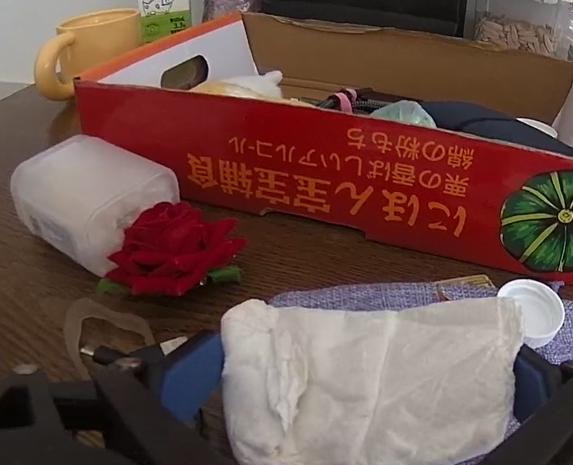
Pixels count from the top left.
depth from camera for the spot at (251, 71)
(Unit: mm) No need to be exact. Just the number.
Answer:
460
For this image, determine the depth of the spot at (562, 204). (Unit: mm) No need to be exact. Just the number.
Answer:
193
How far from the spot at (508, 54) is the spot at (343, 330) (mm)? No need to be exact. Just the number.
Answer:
340
